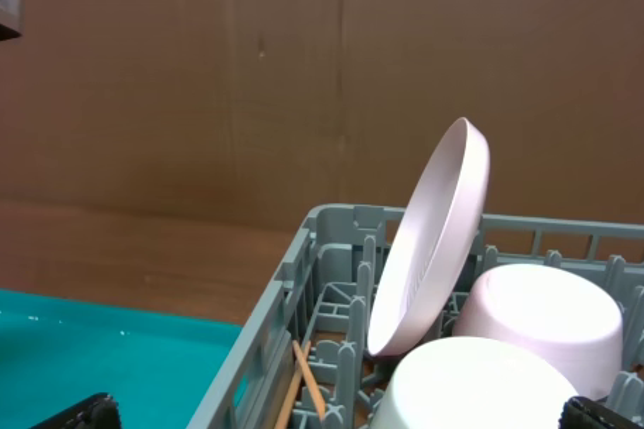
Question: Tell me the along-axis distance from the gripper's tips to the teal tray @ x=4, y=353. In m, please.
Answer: 0.246

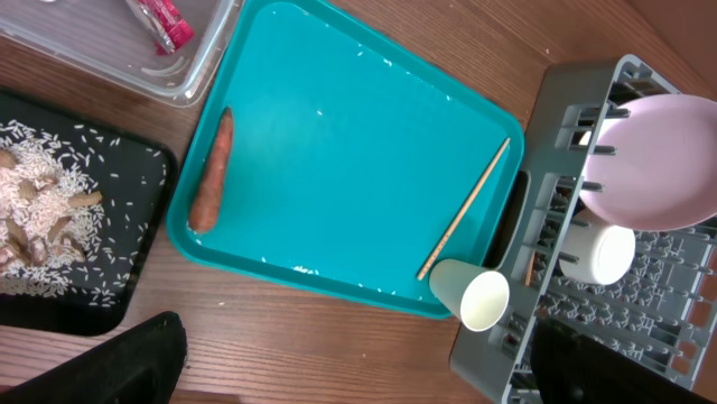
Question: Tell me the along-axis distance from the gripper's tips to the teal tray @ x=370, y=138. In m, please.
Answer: 0.358

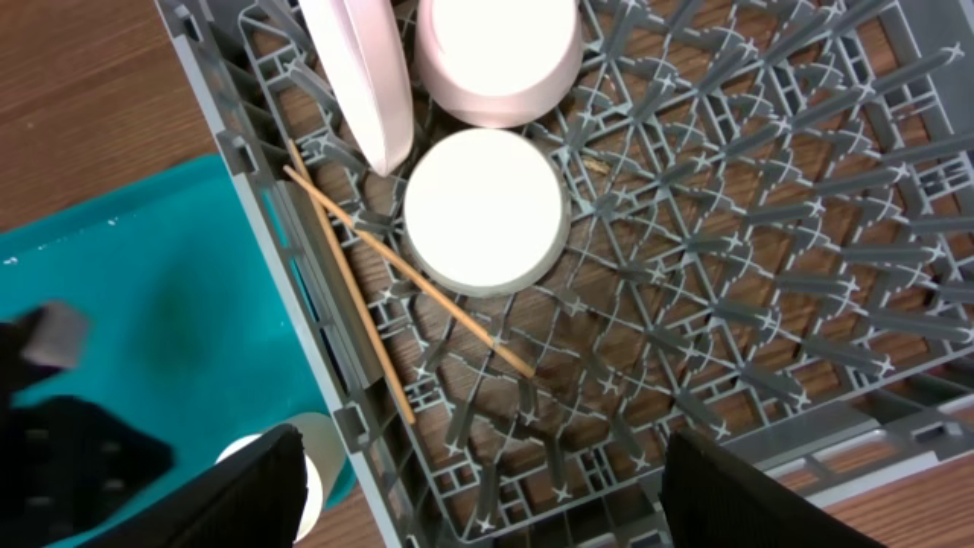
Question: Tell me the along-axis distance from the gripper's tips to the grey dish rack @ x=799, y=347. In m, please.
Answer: 0.248

